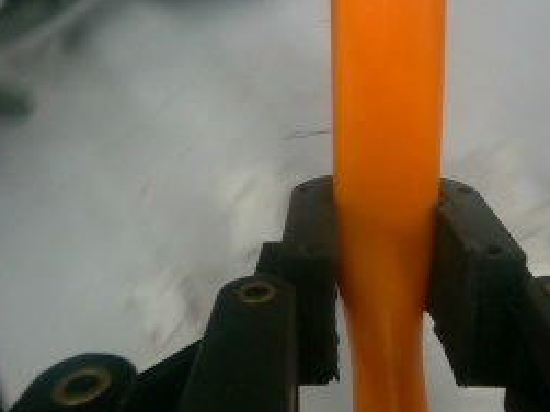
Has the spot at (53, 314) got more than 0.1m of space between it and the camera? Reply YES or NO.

YES

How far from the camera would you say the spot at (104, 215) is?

0.284m

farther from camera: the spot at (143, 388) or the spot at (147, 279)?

the spot at (147, 279)

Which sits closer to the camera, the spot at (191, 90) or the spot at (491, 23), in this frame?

the spot at (491, 23)

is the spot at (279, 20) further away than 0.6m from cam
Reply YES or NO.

NO

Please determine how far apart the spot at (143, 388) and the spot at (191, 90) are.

0.245m

